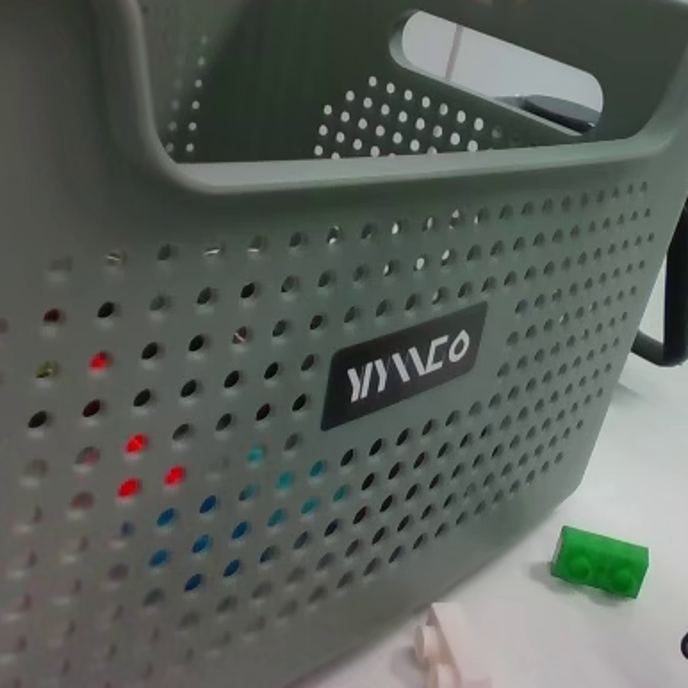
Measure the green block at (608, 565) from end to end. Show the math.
Real size: about 3.1 cm
Opposite edges: (557, 551), (645, 575)
Size in the image = sqrt((645 - 557)^2 + (575 - 551)^2) = 91 px
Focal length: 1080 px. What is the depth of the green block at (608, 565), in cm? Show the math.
Depth = focal length * real size / size in the image = 1080 * 3.1 / 91 = 36.8 cm
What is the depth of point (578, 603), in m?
0.372
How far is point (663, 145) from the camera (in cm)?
32.1
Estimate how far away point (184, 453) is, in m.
0.223
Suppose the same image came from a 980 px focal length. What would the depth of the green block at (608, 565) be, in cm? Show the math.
Depth = focal length * real size / size in the image = 980 * 3.1 / 91 = 33.4 cm
